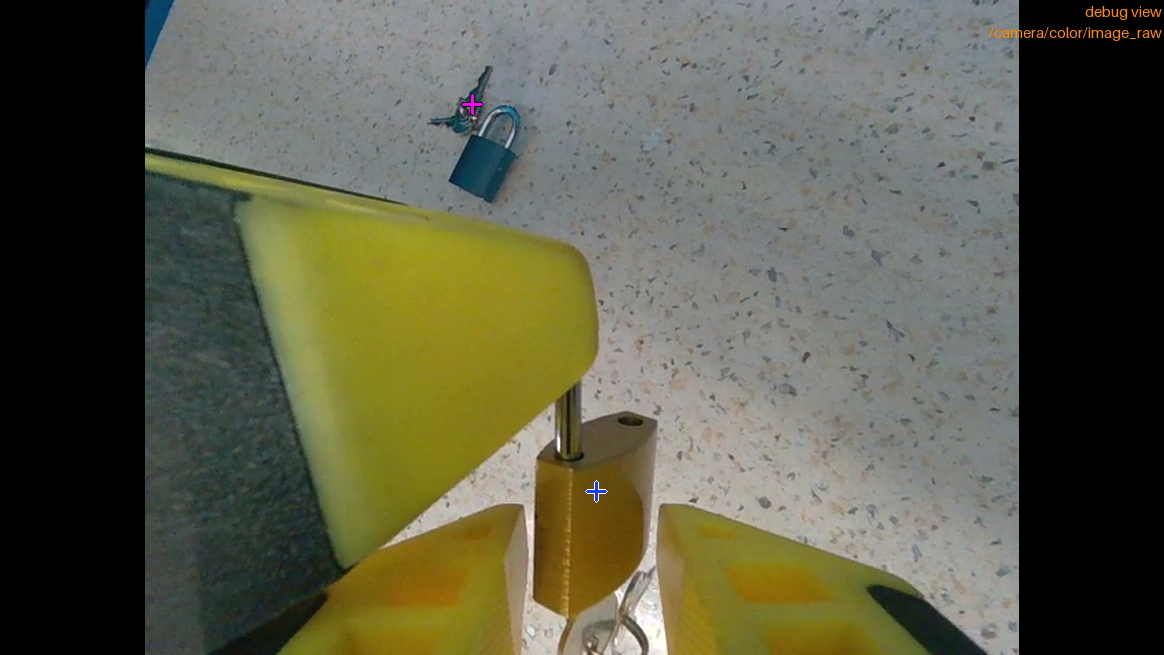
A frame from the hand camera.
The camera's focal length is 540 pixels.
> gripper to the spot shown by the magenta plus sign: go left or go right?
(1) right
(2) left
2
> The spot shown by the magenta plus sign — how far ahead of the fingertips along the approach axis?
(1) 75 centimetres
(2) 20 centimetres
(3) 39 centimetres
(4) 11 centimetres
2
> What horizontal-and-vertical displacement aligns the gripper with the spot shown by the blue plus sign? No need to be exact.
0 centimetres to the right / 1 centimetre up
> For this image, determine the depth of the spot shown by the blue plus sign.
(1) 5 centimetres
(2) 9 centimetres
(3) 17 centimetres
2
